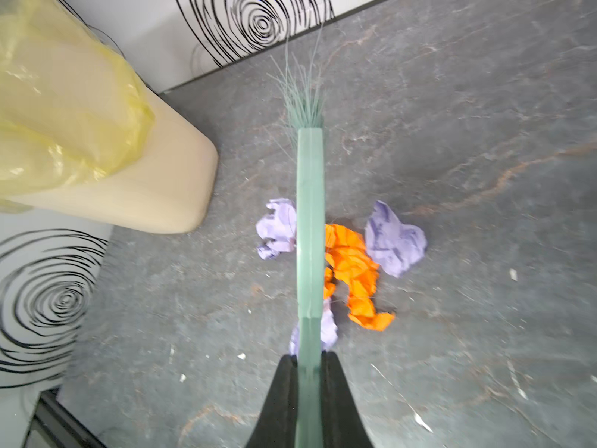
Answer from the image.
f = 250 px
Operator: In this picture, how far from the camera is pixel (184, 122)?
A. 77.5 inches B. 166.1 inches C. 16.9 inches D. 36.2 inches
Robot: C
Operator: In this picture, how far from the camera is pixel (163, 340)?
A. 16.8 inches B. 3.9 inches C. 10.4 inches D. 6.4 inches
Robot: A
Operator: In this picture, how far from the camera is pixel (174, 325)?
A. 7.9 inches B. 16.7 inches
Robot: B
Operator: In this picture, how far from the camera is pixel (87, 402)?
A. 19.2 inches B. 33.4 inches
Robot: A
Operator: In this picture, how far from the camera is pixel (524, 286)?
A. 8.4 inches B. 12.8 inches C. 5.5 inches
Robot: A
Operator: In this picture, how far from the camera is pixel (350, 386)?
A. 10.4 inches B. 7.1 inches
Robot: A
